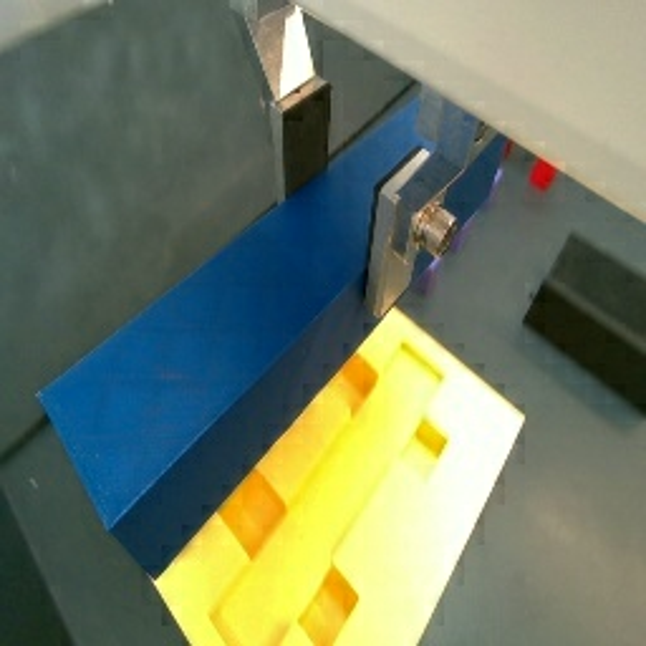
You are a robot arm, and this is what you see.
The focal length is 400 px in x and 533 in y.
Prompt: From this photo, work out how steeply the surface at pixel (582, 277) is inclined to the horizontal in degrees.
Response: 50 degrees

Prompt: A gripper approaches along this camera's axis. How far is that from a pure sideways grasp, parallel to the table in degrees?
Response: 52 degrees

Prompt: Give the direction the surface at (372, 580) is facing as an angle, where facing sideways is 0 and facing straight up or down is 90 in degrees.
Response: 89 degrees

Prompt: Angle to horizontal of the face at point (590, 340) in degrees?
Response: 87 degrees

